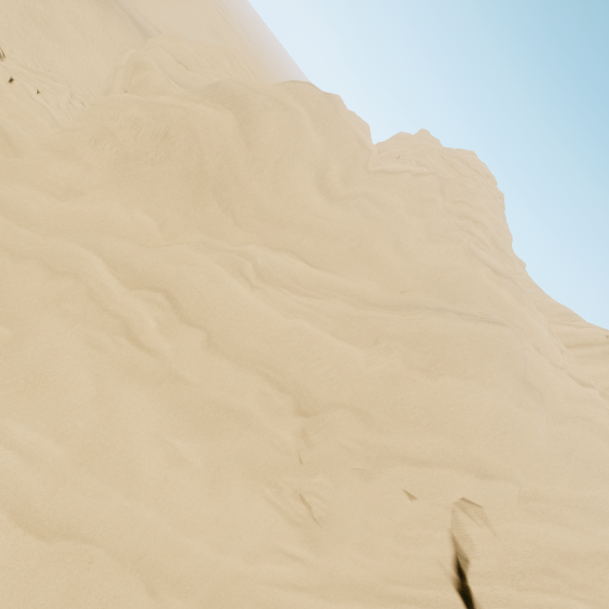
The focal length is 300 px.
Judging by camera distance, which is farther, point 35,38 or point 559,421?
point 35,38

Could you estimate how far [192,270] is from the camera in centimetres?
671

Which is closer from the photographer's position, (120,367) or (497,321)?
(120,367)

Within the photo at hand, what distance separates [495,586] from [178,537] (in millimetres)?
6800

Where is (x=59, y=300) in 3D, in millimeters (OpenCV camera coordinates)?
(-4872, -85, 6055)

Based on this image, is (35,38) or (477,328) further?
(35,38)

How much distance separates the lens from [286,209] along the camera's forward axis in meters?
8.39

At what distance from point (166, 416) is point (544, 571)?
8630 millimetres

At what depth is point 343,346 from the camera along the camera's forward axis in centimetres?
707

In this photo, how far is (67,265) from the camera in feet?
20.3

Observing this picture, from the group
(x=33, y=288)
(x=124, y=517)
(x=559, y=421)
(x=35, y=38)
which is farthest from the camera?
(x=35, y=38)

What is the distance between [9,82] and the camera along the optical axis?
12.6 meters

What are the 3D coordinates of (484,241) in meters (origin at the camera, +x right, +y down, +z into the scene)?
(7.96, -2.79, 13.44)

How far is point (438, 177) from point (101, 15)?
58.7m

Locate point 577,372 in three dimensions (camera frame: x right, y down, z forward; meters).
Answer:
(7.95, 1.98, 8.88)

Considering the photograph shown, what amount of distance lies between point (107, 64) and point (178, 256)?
49948mm

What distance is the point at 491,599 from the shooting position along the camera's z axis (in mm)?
6492

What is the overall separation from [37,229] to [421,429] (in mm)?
9567

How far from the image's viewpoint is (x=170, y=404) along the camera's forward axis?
6270 millimetres

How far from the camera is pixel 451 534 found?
24.9ft

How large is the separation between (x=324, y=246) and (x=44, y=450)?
7233 mm

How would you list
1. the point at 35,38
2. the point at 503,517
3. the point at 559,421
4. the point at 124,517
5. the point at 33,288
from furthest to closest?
the point at 35,38 → the point at 559,421 → the point at 503,517 → the point at 33,288 → the point at 124,517

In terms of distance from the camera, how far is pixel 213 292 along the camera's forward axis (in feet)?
22.3
